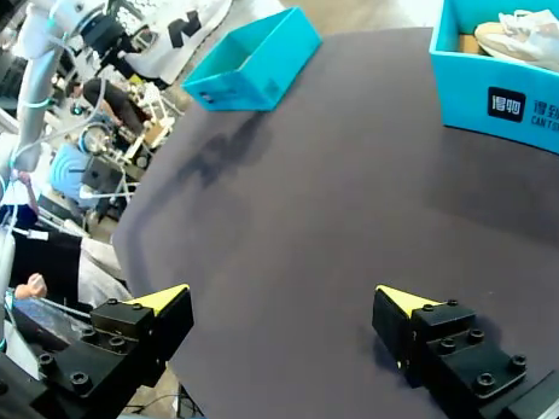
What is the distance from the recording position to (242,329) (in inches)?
15.46

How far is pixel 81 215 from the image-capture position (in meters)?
3.942

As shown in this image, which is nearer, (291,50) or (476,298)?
(476,298)

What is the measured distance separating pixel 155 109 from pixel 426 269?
2.859 m

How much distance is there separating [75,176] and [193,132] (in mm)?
2581

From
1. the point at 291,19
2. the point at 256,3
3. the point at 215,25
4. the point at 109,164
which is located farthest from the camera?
the point at 256,3

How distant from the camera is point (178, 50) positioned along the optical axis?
0.406 m

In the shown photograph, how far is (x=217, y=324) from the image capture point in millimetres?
425

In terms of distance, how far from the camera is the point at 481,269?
0.232 m

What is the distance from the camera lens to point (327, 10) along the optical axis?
8.137 feet

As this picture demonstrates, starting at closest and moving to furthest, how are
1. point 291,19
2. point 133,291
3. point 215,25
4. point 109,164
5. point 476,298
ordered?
point 476,298, point 215,25, point 291,19, point 133,291, point 109,164

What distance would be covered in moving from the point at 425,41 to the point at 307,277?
56.6 centimetres

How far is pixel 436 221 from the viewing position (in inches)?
11.46

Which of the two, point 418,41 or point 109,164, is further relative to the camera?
point 109,164

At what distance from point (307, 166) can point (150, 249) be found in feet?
1.714

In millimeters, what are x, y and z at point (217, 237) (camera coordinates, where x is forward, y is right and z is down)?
(521, -129, 59)

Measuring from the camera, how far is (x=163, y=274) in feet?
1.922

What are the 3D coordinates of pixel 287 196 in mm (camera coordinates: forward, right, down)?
(459, 15, -24)

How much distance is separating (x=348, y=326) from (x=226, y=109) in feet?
2.268

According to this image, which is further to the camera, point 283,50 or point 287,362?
point 283,50

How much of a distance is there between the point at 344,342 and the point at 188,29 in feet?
1.998

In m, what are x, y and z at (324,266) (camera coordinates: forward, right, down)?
(0.362, 0.065, 0.083)

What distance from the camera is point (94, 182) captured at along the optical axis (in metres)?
2.238
